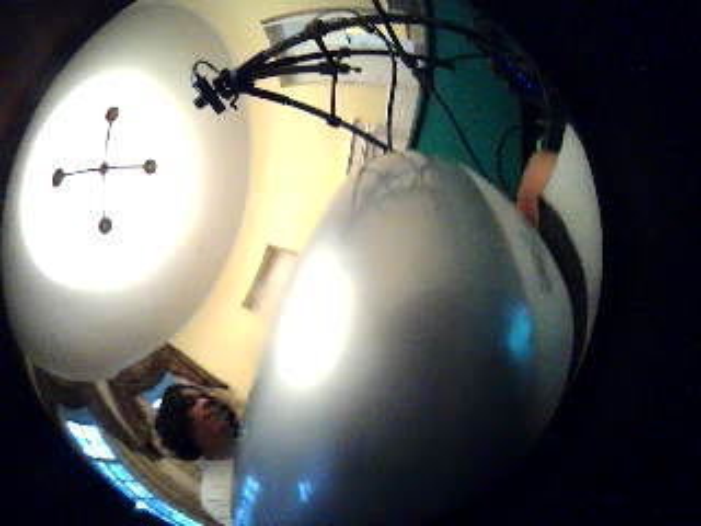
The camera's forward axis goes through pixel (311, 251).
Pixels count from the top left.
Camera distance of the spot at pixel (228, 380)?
2.15 meters

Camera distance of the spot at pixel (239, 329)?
2.94 meters

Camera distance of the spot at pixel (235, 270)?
3.81 meters

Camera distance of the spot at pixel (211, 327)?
2.91 meters

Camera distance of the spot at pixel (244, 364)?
2.41 meters

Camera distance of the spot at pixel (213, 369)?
2.26 meters

